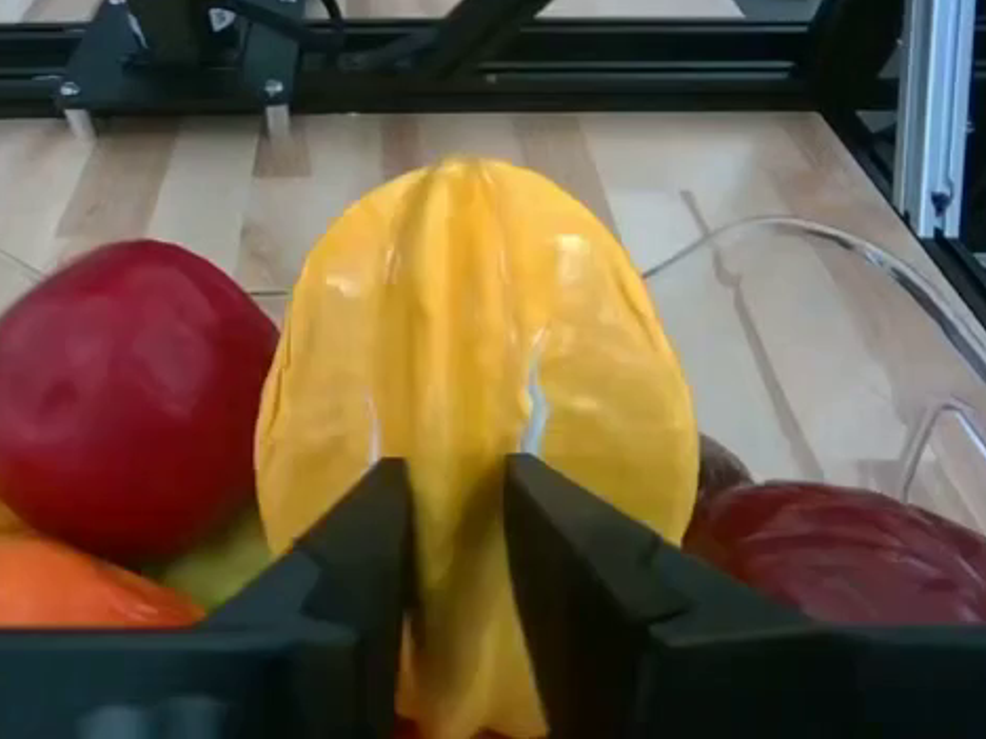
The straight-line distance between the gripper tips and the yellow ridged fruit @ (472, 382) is 0.021 m.
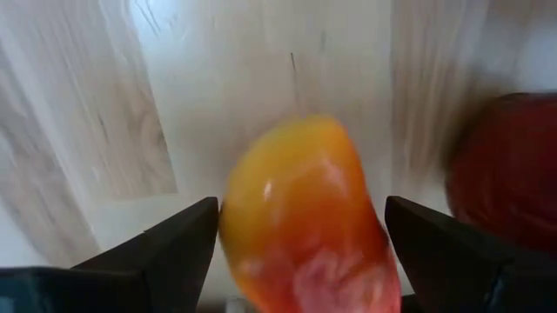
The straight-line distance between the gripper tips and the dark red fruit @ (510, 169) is 0.071 m.
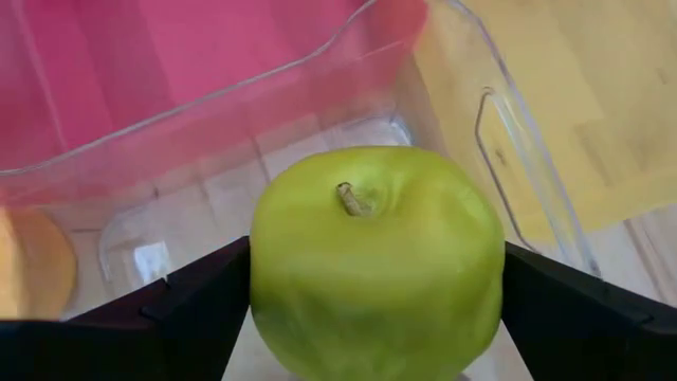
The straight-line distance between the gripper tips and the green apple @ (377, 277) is 0.037 m.
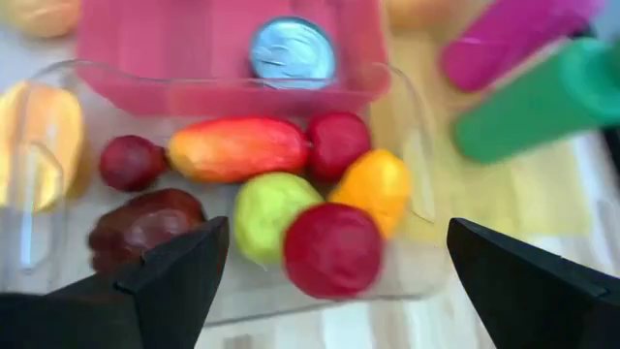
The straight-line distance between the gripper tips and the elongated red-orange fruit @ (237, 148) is 0.163 m.
